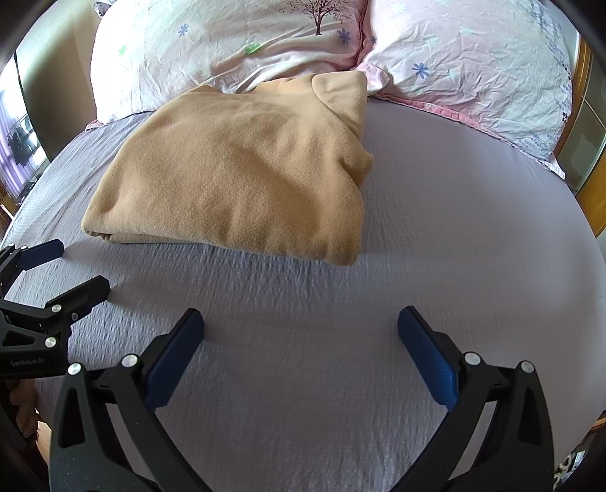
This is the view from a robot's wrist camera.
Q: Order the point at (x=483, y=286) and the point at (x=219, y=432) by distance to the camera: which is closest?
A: the point at (x=219, y=432)
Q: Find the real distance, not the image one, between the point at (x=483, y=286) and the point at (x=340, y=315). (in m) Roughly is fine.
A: 0.13m
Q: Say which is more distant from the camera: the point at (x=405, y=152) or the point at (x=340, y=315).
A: the point at (x=405, y=152)
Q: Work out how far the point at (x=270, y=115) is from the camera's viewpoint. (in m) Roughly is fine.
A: 0.16m
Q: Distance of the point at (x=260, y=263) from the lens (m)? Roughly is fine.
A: 0.15m
